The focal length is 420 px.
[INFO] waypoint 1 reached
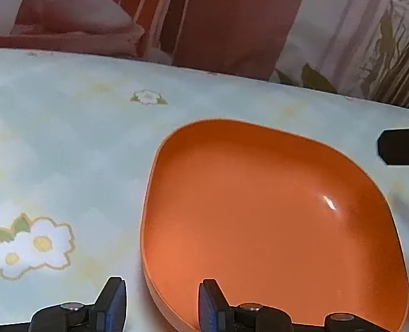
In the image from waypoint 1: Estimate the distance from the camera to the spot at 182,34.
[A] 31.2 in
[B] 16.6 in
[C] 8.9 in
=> B
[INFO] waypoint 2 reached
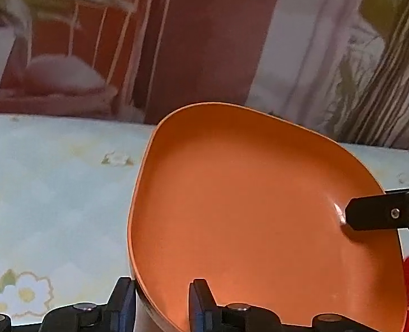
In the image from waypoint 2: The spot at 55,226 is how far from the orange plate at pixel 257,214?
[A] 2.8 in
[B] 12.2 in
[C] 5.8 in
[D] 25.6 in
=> C
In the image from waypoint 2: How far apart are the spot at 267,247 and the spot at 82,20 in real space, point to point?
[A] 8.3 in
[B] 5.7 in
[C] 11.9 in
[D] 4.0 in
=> C
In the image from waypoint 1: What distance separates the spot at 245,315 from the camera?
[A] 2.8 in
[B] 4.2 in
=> B
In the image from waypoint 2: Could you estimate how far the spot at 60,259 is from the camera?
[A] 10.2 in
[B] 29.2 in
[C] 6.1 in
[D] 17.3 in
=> A
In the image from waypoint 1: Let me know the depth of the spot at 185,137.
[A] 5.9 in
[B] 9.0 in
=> B
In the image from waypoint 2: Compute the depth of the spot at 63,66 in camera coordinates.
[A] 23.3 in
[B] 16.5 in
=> B
